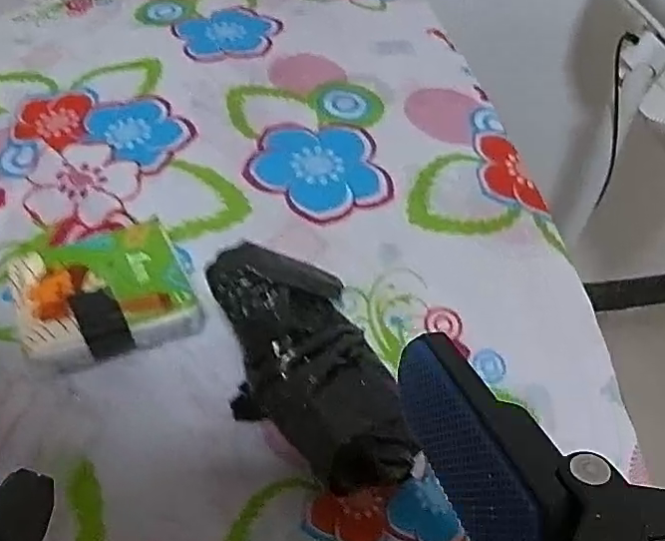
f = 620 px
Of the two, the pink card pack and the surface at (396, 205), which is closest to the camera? Not found.
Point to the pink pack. Not in the image.
